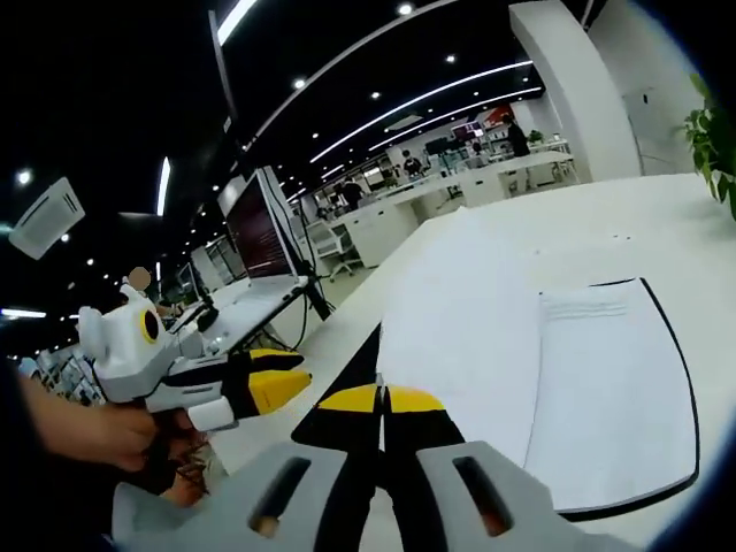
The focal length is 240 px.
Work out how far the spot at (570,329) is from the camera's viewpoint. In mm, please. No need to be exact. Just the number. 219
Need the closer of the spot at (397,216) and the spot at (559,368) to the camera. spot at (559,368)
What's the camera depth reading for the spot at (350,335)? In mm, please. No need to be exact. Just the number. 472
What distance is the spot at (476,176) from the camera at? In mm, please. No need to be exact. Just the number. 2013
